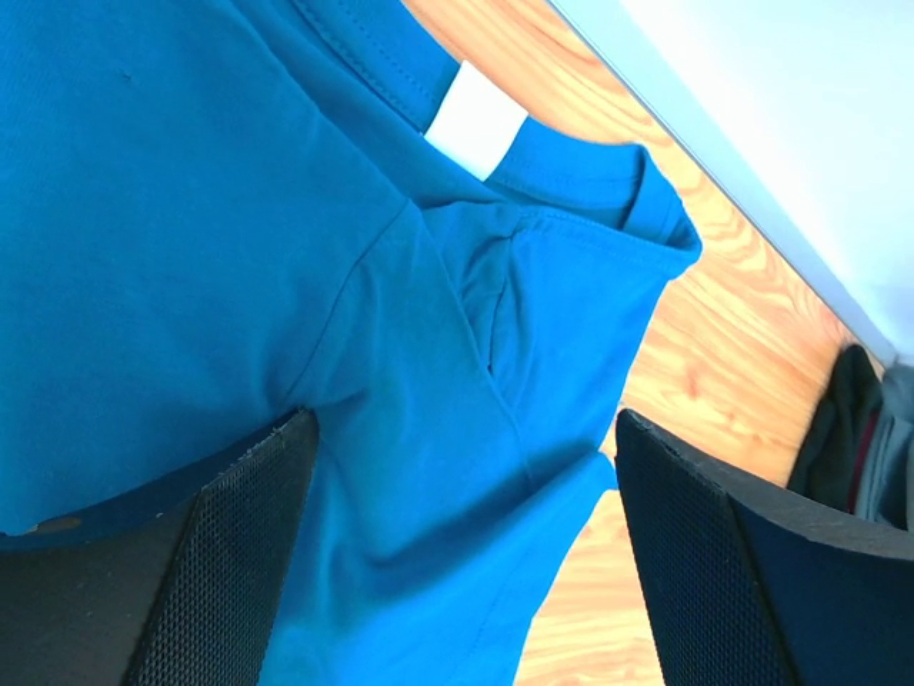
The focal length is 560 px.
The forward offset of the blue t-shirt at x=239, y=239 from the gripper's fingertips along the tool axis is 1.9 centimetres.
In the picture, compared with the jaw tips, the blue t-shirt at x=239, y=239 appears higher.
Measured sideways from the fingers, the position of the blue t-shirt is 5.1 centimetres left.
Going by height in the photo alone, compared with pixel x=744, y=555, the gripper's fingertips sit higher.
